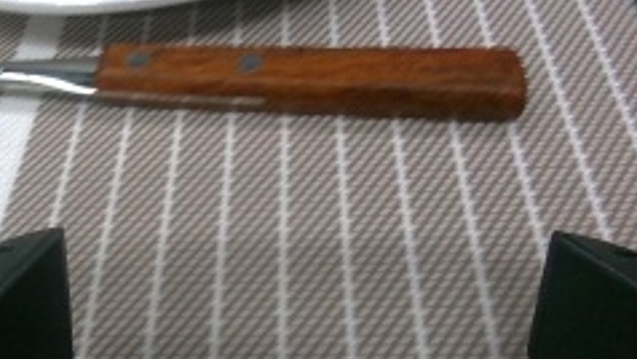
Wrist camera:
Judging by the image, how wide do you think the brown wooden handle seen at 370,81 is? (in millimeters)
Best guess: 15 millimeters.

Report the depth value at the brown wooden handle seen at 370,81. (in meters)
It's 0.131 meters away.

